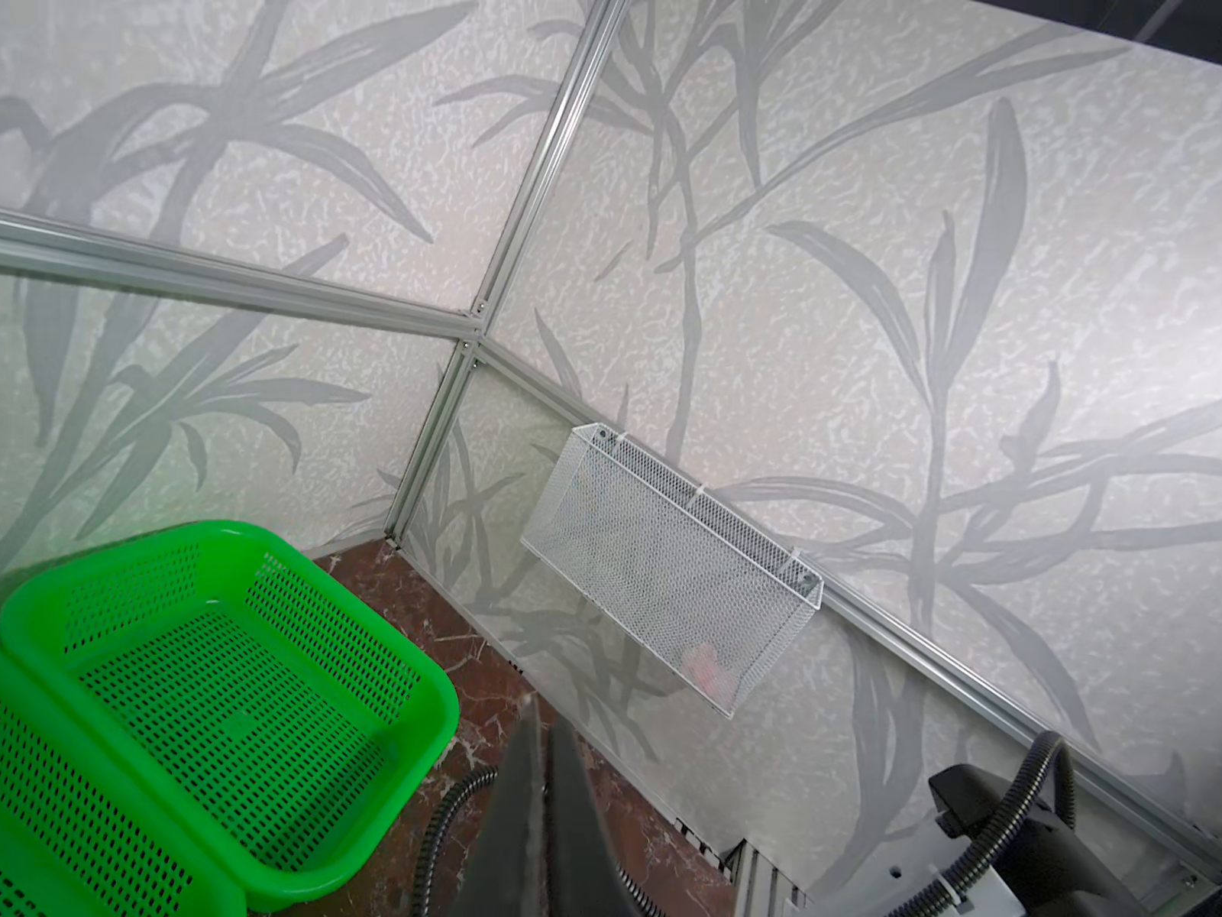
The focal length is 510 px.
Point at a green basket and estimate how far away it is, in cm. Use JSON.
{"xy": [269, 708], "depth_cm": 56.4}
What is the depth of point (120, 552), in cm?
52.1
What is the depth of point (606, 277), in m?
0.753
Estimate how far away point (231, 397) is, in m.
0.584
